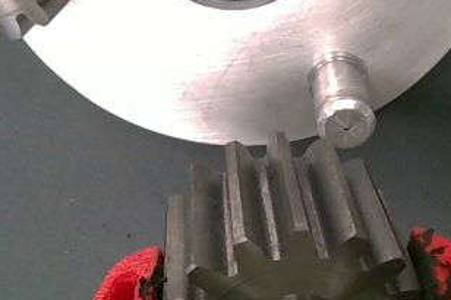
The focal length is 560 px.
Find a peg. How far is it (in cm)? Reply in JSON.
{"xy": [337, 98], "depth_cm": 13.9}
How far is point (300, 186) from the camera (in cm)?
9.2
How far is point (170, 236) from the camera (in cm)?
9.3
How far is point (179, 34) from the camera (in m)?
0.15
